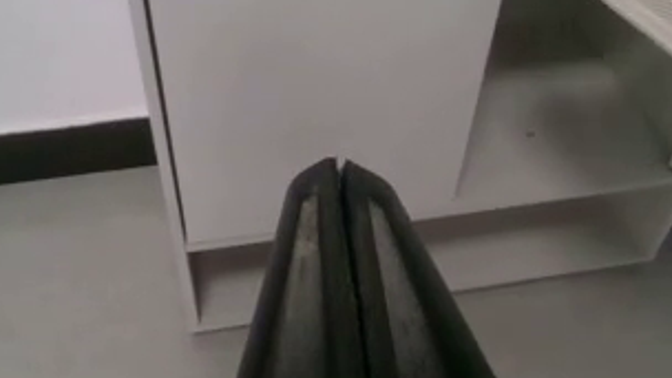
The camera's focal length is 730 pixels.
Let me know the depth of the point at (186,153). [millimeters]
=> 494 mm.
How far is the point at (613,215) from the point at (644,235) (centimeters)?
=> 3.8 cm.
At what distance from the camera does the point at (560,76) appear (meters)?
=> 0.736 m.
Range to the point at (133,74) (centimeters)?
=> 71.9 cm.
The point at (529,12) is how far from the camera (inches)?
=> 31.0 in.
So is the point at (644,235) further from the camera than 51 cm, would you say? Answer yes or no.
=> Yes.
